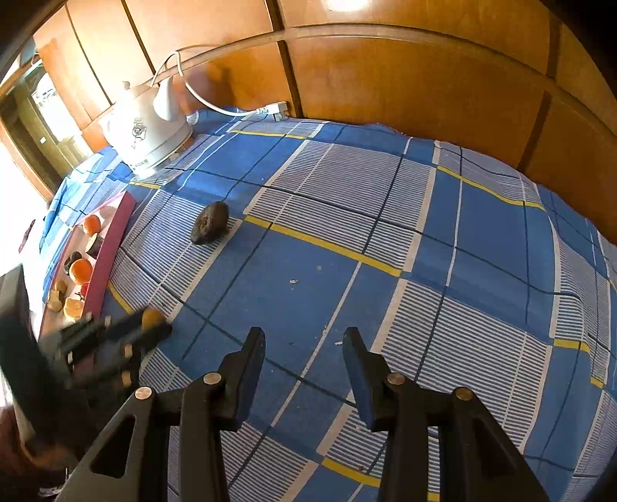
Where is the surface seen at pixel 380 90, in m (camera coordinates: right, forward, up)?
(0.108, 0.252, 0.255)

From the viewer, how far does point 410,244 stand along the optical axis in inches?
7.56

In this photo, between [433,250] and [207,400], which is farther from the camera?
[433,250]

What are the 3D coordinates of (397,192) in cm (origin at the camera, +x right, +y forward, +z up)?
(9.7, 22.4, 8.1)

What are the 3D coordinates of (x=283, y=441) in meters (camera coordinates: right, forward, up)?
(-0.014, 0.134, -0.121)

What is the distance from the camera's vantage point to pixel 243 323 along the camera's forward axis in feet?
0.61

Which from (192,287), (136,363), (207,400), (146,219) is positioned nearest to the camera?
(207,400)

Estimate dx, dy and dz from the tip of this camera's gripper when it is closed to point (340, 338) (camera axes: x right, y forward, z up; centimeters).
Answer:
(2.6, 3.8, -1.4)

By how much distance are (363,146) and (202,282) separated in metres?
0.25

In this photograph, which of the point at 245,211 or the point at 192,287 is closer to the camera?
the point at 192,287

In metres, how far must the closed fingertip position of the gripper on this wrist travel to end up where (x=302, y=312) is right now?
0.05

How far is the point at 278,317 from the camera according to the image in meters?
0.18

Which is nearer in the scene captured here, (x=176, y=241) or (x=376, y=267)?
(x=376, y=267)

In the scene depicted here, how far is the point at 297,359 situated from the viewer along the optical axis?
165 millimetres

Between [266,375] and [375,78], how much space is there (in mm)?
375

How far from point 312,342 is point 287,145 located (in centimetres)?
26.1

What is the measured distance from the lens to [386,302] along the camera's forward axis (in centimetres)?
17.4

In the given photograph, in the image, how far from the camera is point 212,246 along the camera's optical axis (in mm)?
230

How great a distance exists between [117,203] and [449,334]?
0.48 meters

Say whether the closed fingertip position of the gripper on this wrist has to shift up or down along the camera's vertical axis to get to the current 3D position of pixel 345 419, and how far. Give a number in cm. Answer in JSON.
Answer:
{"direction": "down", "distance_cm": 6.6}

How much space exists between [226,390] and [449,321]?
0.536 ft

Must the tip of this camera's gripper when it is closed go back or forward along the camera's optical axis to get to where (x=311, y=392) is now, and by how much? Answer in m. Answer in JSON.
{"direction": "forward", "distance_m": 0.022}

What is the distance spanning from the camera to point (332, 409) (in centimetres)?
14.3

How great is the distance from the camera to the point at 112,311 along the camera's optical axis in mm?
209

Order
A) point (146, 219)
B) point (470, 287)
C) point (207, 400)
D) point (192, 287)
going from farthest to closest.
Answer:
point (146, 219)
point (192, 287)
point (470, 287)
point (207, 400)

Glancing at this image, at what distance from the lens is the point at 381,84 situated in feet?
0.80

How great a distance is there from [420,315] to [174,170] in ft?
1.30
